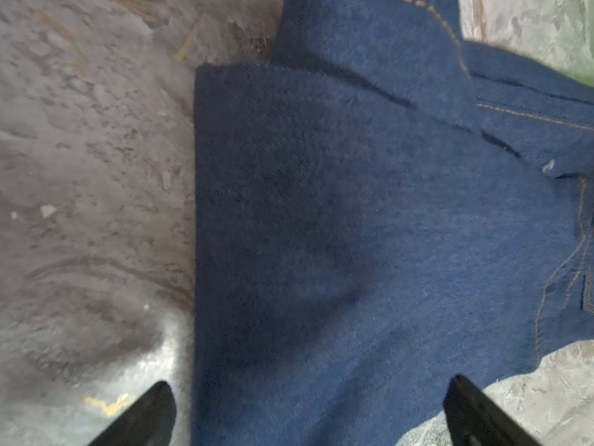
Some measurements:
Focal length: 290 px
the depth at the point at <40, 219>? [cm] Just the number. 9.2
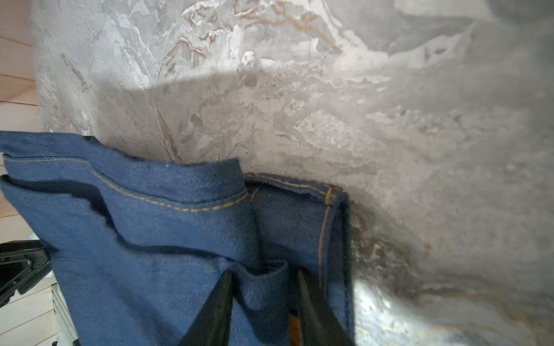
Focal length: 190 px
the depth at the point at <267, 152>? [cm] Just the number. 11.9
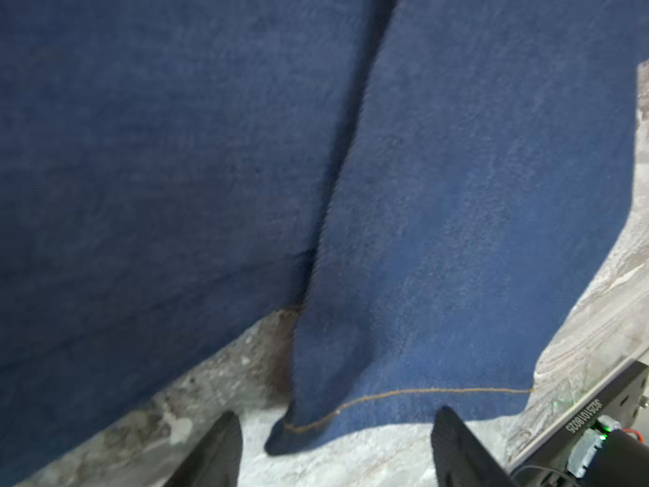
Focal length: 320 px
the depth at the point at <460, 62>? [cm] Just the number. 8.3
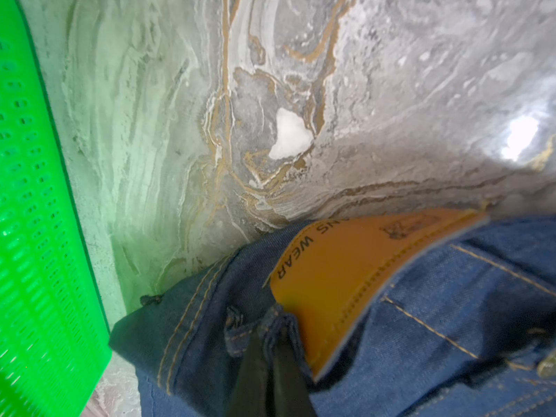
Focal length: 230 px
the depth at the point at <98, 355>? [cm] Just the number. 20.3
